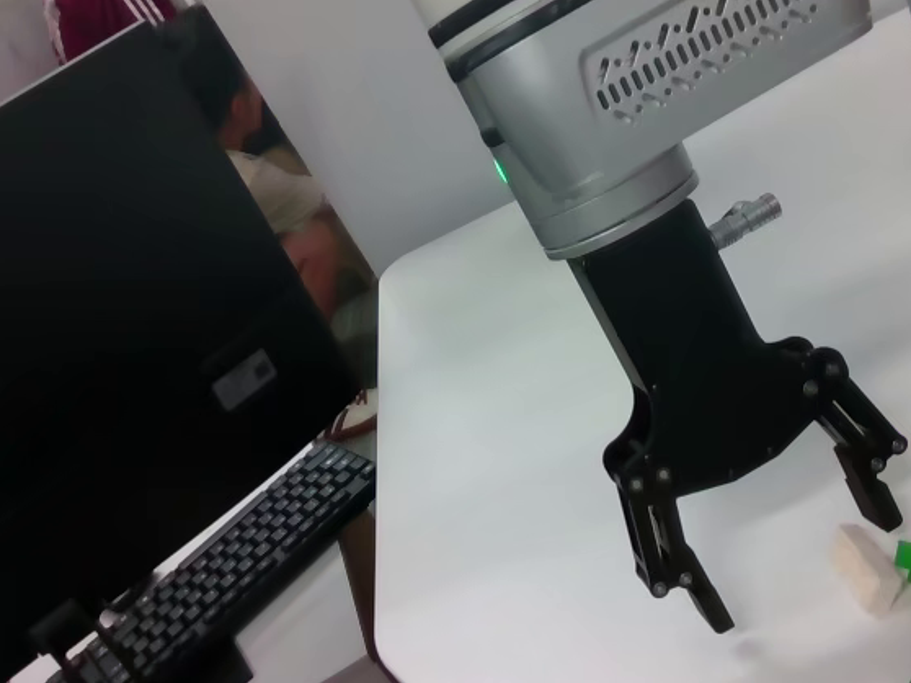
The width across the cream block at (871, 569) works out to 1.9 centimetres.
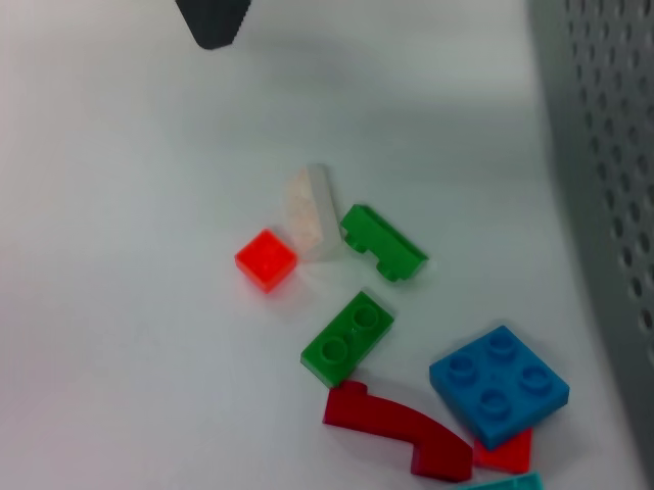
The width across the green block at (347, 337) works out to 1.6 centimetres.
